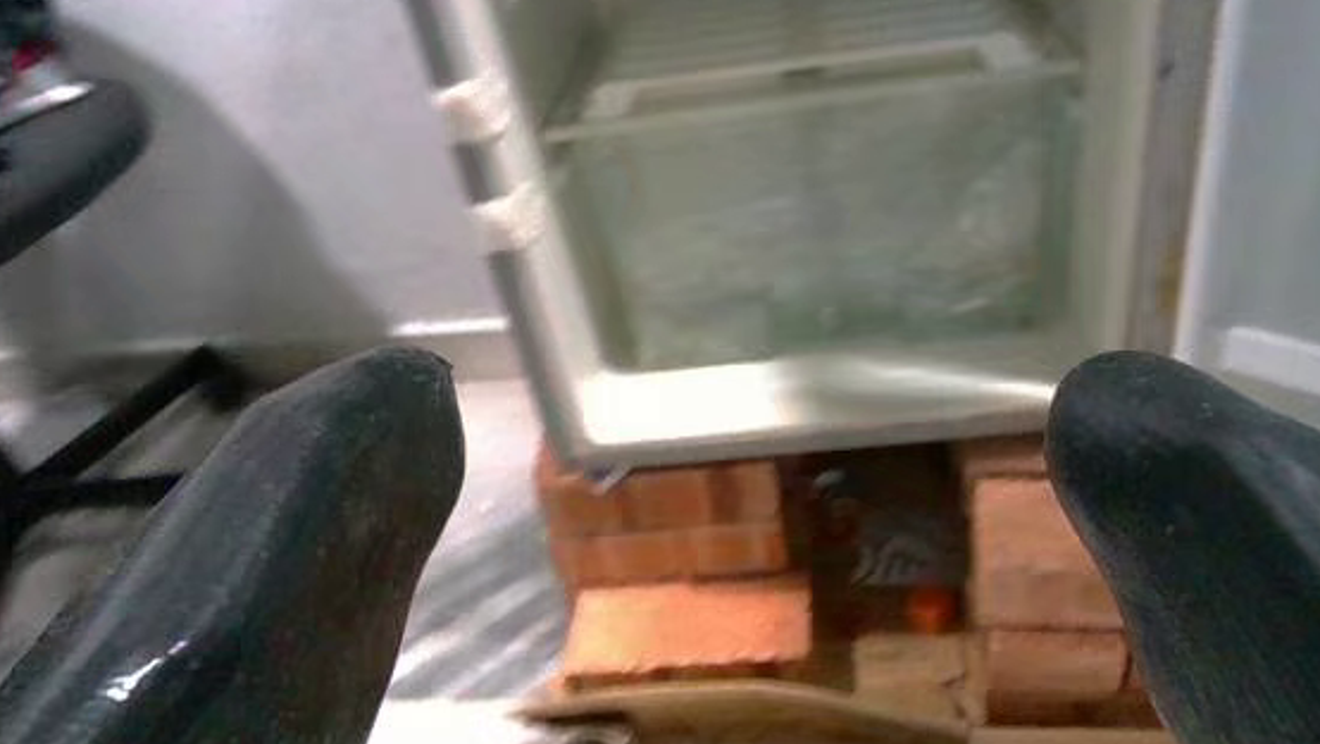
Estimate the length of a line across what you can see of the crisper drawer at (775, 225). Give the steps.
Physical size ≈ 37.5 cm
Opposite edges: (575, 245), (1063, 198)
Size in pixels = √((1063 − 575)² + (245 − 198)²) = 490 px
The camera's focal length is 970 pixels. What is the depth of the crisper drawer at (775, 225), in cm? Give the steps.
Distance = focal length × physical size ÷ size in pixels = 970 × 37.5 ÷ 490 = 74.2 cm
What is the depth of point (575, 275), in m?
0.765
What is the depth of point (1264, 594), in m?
0.068
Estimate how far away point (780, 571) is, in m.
0.864
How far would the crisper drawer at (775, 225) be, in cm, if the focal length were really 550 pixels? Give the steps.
Distance = focal length × physical size ÷ size in pixels = 550 × 37.5 ÷ 490 = 42.1 cm
